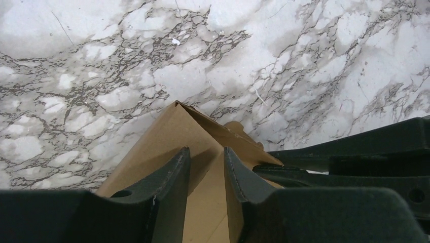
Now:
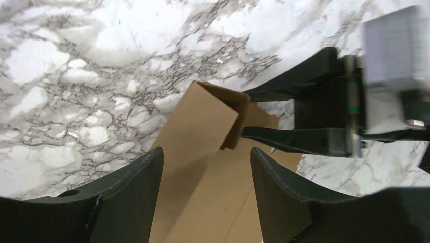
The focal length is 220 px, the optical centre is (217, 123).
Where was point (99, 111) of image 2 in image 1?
[24, 117]
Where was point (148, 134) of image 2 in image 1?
[95, 139]
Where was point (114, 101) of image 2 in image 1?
[43, 103]
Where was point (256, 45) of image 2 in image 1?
[220, 20]
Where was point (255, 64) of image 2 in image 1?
[220, 42]
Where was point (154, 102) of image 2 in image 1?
[97, 99]
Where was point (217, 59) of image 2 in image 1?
[173, 40]
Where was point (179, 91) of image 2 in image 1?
[128, 83]
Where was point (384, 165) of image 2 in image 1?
hidden
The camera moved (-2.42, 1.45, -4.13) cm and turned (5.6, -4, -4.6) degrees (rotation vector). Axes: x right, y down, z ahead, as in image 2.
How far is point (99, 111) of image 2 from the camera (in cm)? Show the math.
In image 1: (24, 117)
Lens distortion: small
Without the rotation = (24, 117) rotated by (-5.6, 4, 4.6) degrees = (50, 124)
Shift in x = 50 - 99 = -49 px
Pixels from centre = 50 - 217 = -167 px
Depth = (focal length * move right - pixels from centre * move ahead) / shift = (220 * (-2.42) - (-167) * (-4.13)) / (-49) = (-532.4 - 689.71) / (-49) = -1222.11 / (-49) = 24.9 cm
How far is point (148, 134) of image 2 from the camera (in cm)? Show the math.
In image 1: (95, 139)
Lens distortion: small
Without the rotation = (95, 139) rotated by (-5.6, 4, 4.6) degrees = (112, 151)
Shift in x = 112 - 148 = -36 px
Pixels from centre = 112 - 217 = -105 px
Depth = (focal length * move right - pixels from centre * move ahead) / shift = (220 * (-2.42) - (-105) * (-4.13)) / (-36) = (-532.4 - 433.65) / (-36) = -966.05 / (-36) = 26.8 cm
